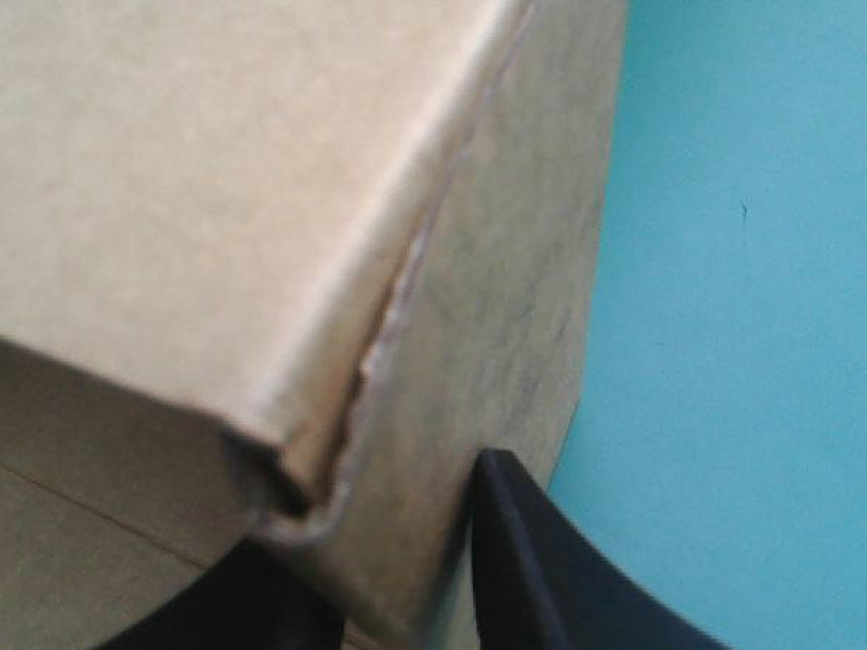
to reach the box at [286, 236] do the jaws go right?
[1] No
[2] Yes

[1] No

